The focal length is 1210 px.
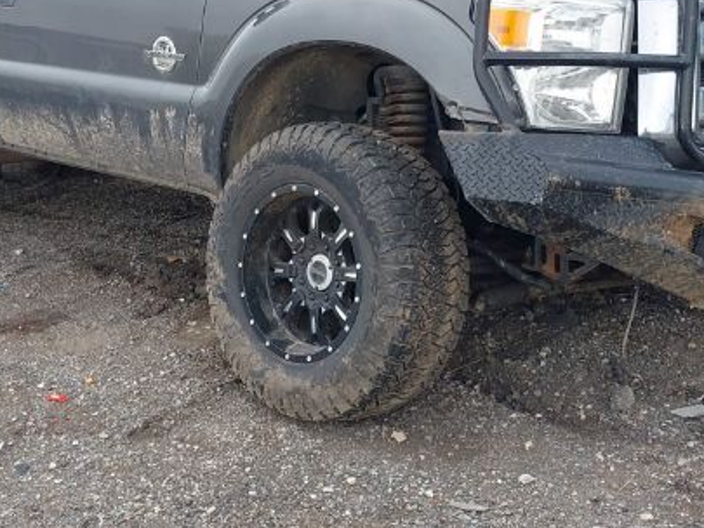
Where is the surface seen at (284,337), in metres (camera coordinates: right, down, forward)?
(-0.22, 0.24, 3.85)

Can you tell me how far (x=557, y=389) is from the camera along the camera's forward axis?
393cm

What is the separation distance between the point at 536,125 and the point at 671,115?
347 millimetres

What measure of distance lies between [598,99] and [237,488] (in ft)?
4.84

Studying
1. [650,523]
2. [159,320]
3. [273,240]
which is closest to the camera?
[650,523]

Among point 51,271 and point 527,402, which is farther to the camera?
point 51,271

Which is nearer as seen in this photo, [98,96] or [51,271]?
[98,96]

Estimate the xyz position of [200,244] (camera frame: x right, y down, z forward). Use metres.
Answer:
(-0.71, -0.09, 5.63)

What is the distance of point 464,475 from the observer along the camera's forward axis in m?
3.47

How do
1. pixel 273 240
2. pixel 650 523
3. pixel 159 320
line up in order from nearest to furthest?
pixel 650 523 < pixel 273 240 < pixel 159 320

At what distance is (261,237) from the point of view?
151 inches

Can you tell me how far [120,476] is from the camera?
3554 mm

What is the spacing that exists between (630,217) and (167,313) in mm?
2231

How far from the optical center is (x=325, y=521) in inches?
129

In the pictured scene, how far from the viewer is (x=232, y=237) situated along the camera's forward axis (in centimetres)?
382

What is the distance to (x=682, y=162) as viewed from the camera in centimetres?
316

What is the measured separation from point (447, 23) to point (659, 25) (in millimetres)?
563

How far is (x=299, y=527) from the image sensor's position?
3.25m

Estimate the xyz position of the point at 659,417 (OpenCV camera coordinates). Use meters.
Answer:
(0.93, 0.47, 3.74)

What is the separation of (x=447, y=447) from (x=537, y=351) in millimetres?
693

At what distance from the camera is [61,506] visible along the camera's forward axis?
3.41 m

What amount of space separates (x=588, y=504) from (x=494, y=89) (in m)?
1.14

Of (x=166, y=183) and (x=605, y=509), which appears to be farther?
(x=166, y=183)
